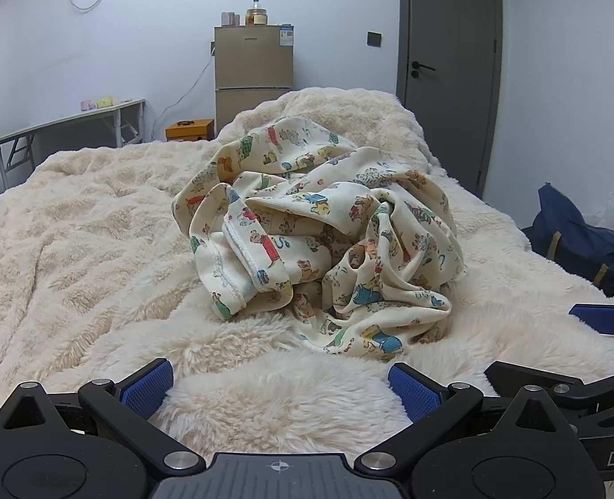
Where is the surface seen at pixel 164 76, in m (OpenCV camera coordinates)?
(-0.825, -1.065, 1.690)

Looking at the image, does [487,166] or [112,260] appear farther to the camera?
[487,166]

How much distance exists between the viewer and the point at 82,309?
35.8 centimetres

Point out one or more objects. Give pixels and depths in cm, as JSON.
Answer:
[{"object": "crumpled cartoon shirt", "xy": [317, 241], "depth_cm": 21.3}, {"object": "fluffy blanket", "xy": [70, 237], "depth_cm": 50.7}]

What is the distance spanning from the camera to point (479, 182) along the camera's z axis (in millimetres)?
2173

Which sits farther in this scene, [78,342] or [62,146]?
[62,146]

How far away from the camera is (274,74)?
4.826ft

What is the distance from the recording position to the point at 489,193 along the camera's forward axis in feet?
7.093

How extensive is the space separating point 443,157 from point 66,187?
2.110 m

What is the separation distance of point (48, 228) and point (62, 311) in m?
0.310

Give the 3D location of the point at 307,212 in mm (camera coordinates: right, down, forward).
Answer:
(0, -22, 199)

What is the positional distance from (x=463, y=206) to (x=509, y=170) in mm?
1886

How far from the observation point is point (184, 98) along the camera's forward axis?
1771 millimetres

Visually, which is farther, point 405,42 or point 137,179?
point 405,42

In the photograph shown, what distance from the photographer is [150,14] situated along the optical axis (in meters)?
1.486

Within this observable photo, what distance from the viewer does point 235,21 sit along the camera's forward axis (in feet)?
4.447

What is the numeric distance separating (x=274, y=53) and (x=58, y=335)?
5.044 ft

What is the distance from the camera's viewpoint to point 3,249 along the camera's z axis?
0.434 meters
